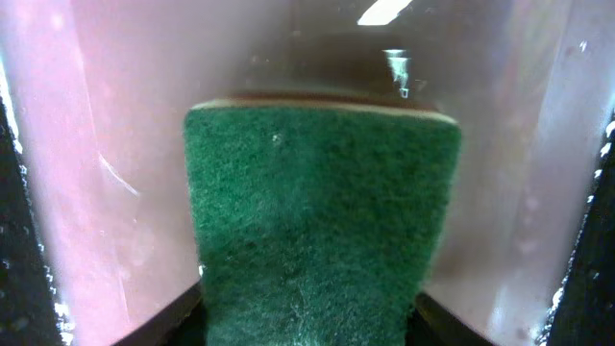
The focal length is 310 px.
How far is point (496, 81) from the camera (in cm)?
8.1
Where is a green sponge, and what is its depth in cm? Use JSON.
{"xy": [319, 176], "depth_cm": 6.4}
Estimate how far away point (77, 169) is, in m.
0.10
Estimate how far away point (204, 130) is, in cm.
6.3
